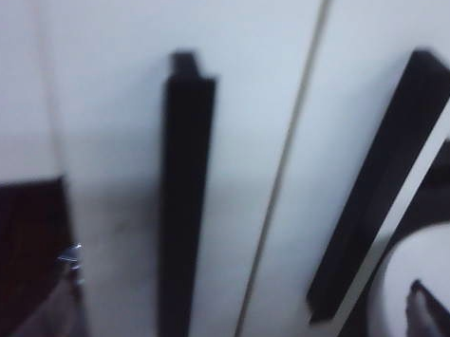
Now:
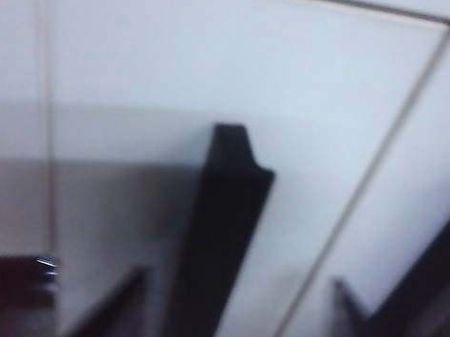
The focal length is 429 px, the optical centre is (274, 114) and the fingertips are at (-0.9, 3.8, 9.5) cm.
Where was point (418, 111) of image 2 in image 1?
[329, 28]
